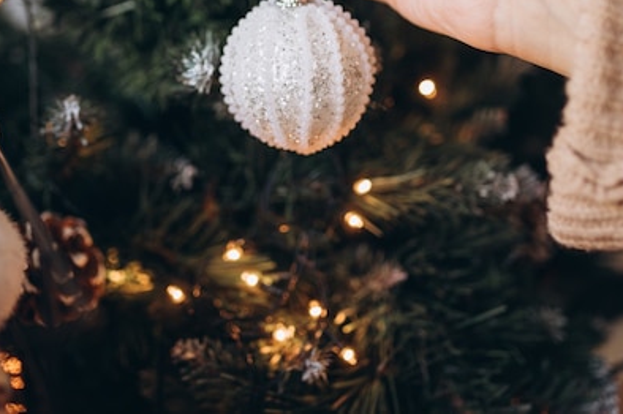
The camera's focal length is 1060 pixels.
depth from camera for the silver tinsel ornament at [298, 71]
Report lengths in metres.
About 0.391 metres
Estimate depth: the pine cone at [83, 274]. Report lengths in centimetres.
About 43.4 centimetres
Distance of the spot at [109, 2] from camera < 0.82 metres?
Yep
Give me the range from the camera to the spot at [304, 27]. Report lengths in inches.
About 15.6 inches
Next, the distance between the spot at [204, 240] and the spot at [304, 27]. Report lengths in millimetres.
About 134 millimetres
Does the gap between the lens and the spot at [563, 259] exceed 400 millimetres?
Yep
